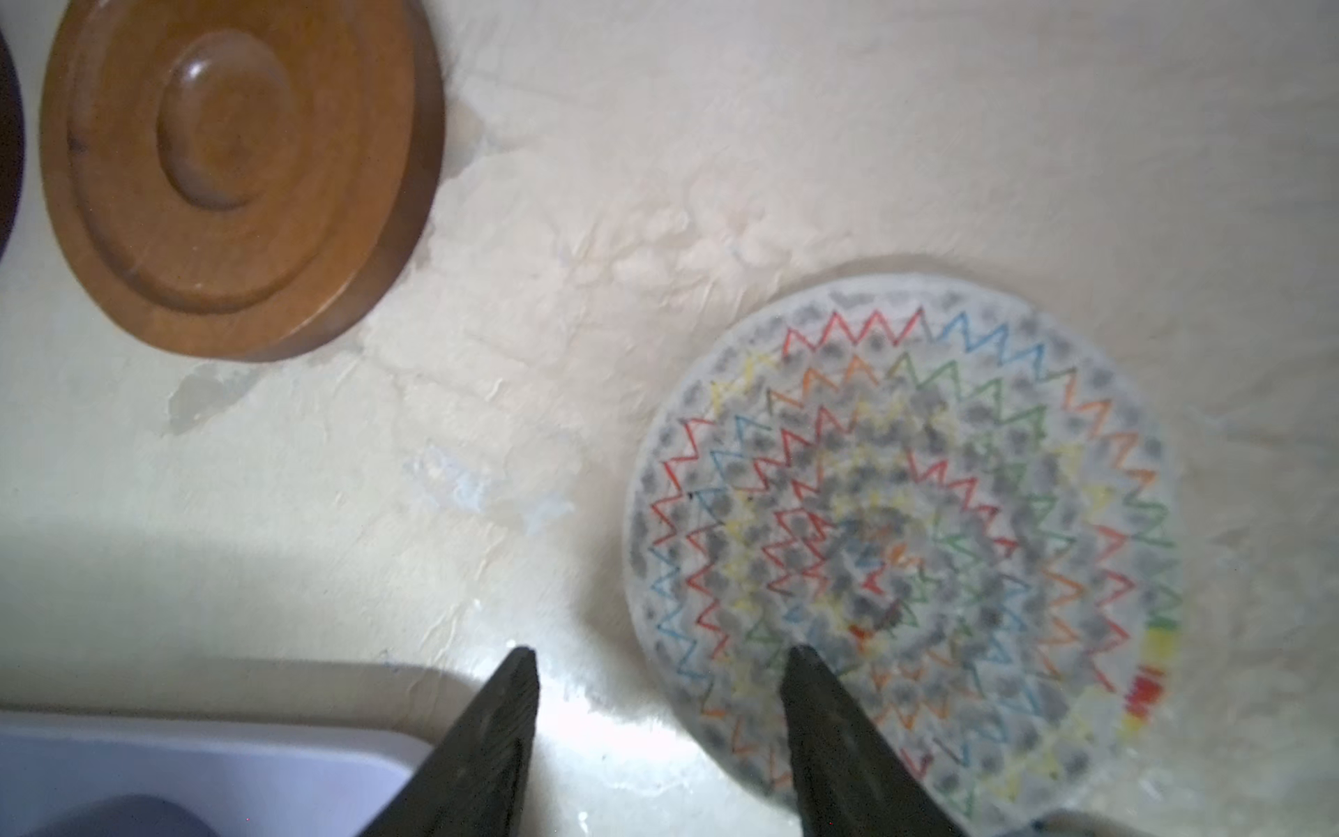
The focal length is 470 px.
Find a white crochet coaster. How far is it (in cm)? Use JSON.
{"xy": [905, 543], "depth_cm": 9.6}
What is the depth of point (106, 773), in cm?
13.0
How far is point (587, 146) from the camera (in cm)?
10.8
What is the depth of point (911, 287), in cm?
9.2
